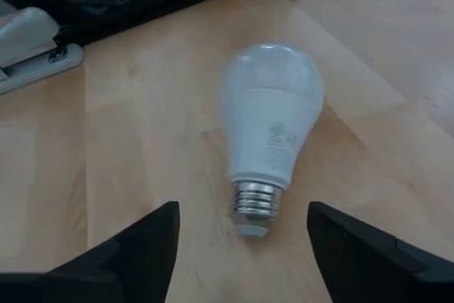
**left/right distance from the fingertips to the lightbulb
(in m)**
right by 0.016 m

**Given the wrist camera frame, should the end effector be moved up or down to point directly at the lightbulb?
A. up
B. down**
A. up

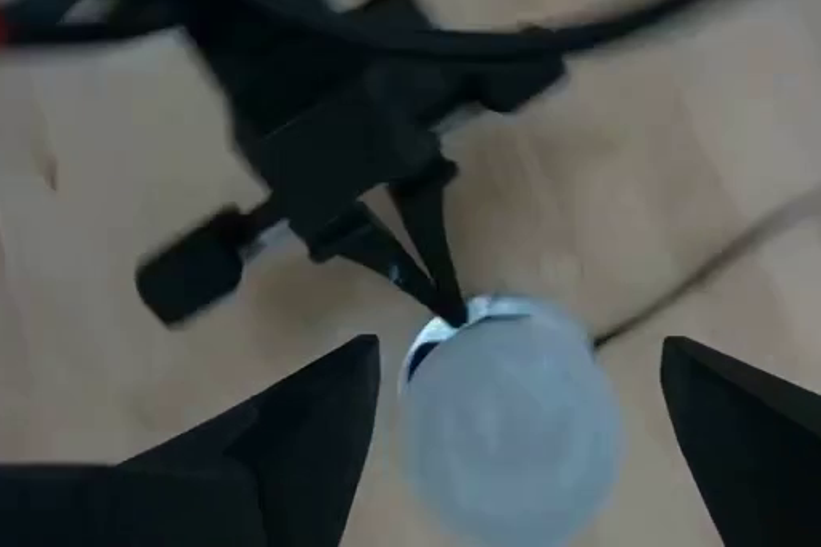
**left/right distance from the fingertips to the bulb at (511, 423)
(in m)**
left by 0.001 m

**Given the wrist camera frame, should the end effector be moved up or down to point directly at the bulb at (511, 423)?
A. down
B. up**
A. down

